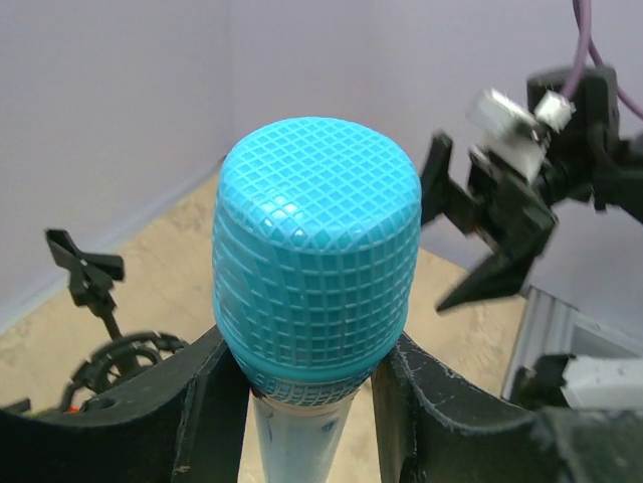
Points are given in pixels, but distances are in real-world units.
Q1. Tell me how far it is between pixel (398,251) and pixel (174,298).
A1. 71.9 cm

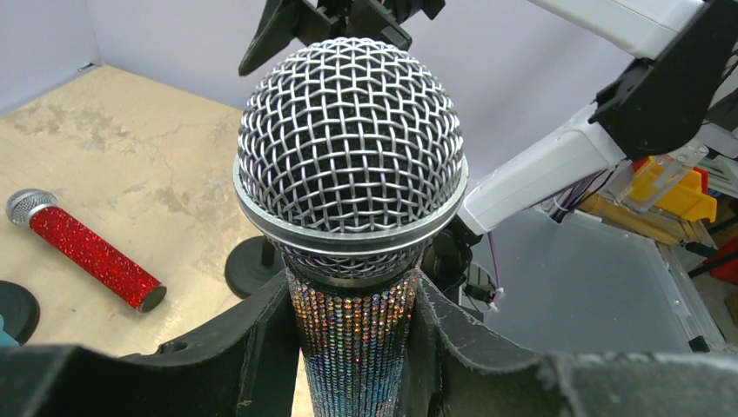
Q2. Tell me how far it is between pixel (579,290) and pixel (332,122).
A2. 72.6 cm

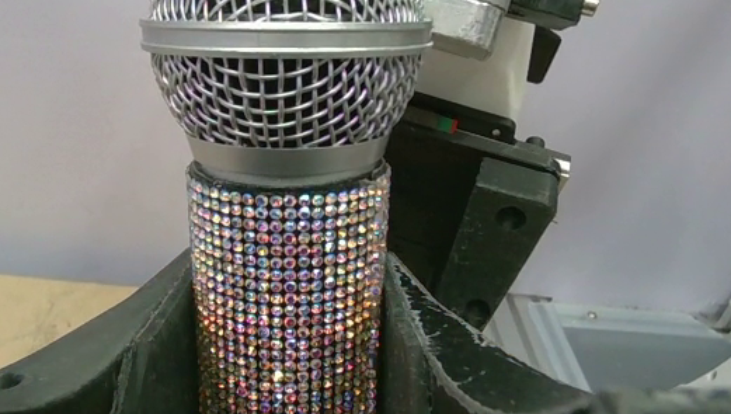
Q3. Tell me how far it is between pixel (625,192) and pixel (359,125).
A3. 57.0 cm

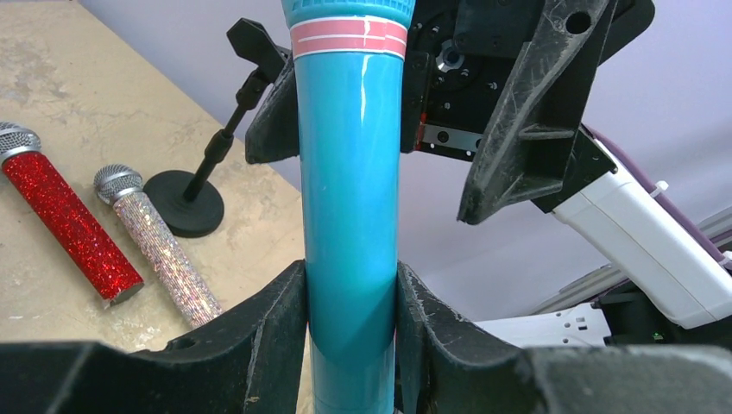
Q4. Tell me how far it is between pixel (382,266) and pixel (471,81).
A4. 10.6 cm

